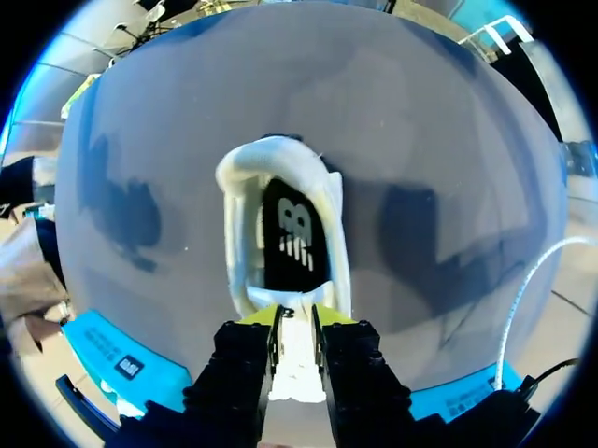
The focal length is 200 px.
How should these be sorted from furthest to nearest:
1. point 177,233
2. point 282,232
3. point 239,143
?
point 177,233
point 239,143
point 282,232

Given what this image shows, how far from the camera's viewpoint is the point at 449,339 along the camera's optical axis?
204mm

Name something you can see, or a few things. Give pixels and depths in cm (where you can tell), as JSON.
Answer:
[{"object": "shoe", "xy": [245, 219]}, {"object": "black insole", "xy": [293, 233], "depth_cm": 16.1}, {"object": "white tongue", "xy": [297, 359]}]

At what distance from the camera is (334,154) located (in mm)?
185

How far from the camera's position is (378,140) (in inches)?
7.03

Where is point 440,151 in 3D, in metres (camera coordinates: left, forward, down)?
(-0.165, 0.172, -0.089)

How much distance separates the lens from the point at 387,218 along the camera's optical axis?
190mm

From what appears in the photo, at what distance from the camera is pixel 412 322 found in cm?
20.4

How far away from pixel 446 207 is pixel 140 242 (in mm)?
406

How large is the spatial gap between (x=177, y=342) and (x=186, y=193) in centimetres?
24.5

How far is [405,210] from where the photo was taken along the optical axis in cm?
18.7

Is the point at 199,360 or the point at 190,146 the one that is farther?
the point at 199,360

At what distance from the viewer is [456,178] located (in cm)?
17.4

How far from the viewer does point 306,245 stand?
6.28 inches

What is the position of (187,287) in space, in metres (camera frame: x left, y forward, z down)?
(0.145, 0.223, 0.079)

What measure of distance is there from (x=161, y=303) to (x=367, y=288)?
293 mm

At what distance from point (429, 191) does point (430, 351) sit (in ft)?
0.787

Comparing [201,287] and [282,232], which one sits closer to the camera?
[282,232]
